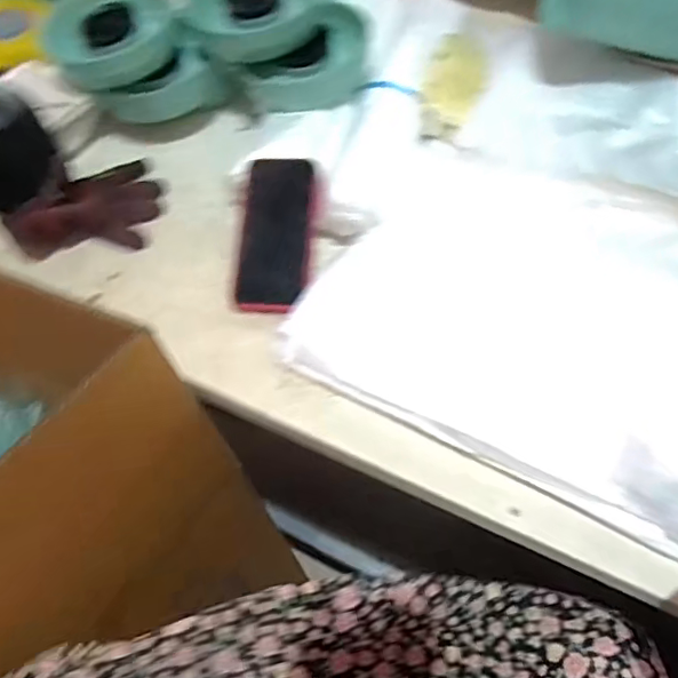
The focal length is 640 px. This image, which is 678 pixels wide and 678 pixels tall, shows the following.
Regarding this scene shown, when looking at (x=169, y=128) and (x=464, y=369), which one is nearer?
(x=464, y=369)

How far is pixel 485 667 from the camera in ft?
1.62

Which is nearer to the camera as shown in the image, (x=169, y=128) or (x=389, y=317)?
(x=389, y=317)

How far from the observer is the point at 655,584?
1.569ft

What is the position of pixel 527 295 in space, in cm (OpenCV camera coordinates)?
(18.2, -4.2, 61.8)

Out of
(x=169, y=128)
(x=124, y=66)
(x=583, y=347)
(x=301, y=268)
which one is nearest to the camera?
(x=583, y=347)

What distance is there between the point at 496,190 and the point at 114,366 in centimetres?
41.6

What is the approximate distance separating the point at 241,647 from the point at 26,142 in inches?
22.00

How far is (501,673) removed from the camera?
0.49 meters

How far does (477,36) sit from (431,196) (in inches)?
10.27

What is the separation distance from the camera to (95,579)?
0.58 meters

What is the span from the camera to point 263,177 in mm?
680

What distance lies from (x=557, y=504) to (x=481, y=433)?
0.08 m

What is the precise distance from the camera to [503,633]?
498 millimetres

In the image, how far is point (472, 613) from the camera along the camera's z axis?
50.3cm

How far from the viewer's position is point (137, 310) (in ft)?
2.12

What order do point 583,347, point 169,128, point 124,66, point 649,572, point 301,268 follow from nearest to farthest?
1. point 649,572
2. point 583,347
3. point 301,268
4. point 124,66
5. point 169,128

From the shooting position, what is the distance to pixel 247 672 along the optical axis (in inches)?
19.21

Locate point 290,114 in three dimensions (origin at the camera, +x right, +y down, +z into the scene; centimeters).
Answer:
(-5.6, -26.0, 74.5)

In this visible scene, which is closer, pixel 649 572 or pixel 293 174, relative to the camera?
pixel 649 572

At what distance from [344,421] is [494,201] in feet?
0.92

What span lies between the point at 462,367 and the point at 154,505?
1.040 feet

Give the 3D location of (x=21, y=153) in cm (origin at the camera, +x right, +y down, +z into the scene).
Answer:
(-34.1, -19.9, 69.1)
